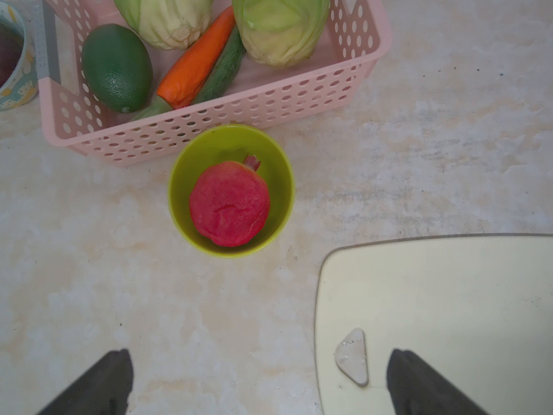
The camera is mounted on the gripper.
Query: If the carrot near [182, 81] were knocked straight sideways toward the closer of the photo's left and right edges, which edge would it head for, left or right?
Result: left
Query: In a left-right mirrored copy of this photo, which side shows the patterned bowl near [15, 93], right or left?
Result: right
